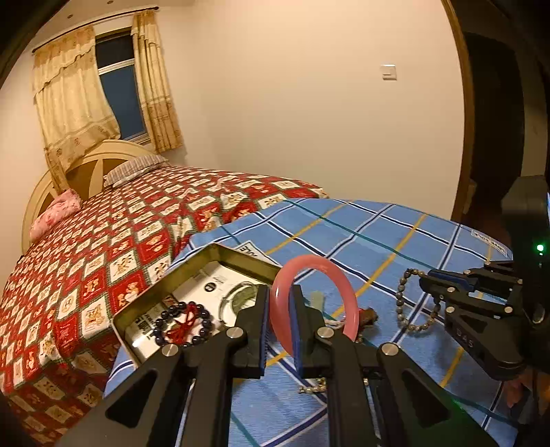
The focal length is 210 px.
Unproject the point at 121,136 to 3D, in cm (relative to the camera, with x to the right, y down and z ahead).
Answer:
(-157.6, -101.8, 152.4)

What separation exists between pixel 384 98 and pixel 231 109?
4.696 ft

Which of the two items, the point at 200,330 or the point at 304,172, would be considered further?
the point at 304,172

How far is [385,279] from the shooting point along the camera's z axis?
256mm

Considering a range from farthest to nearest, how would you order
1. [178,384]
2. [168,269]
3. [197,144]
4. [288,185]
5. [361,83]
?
[197,144] → [361,83] → [288,185] → [168,269] → [178,384]

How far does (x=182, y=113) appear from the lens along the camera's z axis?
1.878 m

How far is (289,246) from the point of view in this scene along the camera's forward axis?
35.3 centimetres

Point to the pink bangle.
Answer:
[315,299]

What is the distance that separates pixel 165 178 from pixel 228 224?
0.957m

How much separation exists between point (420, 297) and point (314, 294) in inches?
5.60

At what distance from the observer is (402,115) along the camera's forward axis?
86.9 cm

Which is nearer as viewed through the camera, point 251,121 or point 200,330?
point 200,330

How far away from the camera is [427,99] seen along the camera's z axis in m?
0.716

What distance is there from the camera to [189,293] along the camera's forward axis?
11.03 inches

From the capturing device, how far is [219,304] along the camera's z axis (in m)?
0.265

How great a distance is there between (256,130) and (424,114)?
53.35 inches

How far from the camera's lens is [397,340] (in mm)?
183

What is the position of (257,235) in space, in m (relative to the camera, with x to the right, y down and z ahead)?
(-0.036, -0.003, 0.384)
